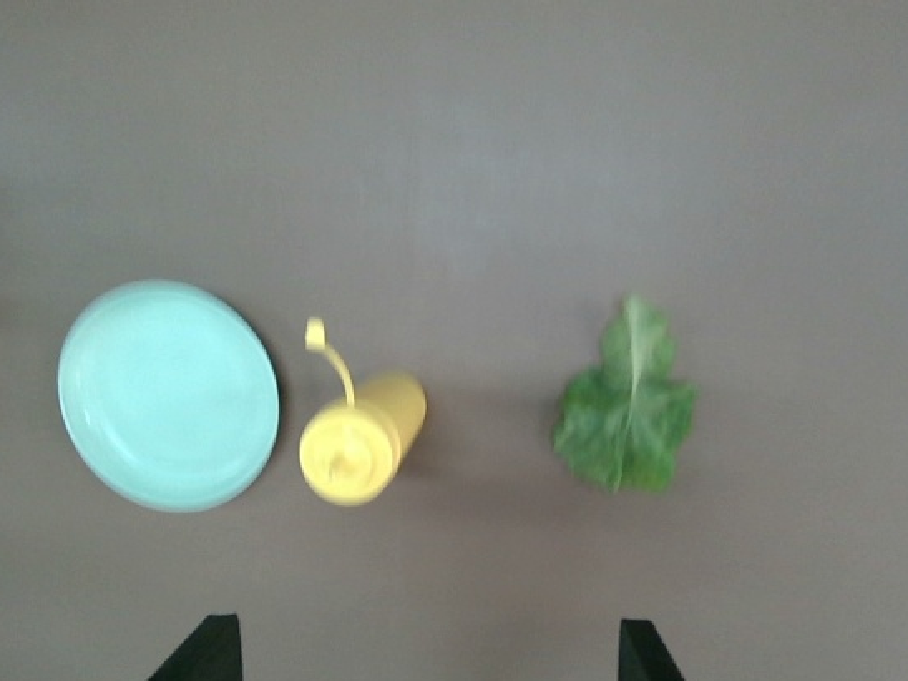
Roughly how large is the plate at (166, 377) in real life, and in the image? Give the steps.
Real size ≈ 20.5 cm
Edges: (168, 281), (168, 510)
Apparent size = 510 − 281 = 229 px
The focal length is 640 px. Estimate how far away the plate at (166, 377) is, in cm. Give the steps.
Distance = focal length × real size / apparent size = 640 × 20.5 / 229 = 57.3 cm
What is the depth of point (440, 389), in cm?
57.0
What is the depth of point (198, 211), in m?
0.552
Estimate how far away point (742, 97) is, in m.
0.510
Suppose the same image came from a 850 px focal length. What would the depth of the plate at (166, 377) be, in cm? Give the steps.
Distance = focal length × real size / apparent size = 850 × 20.5 / 229 = 76.1 cm
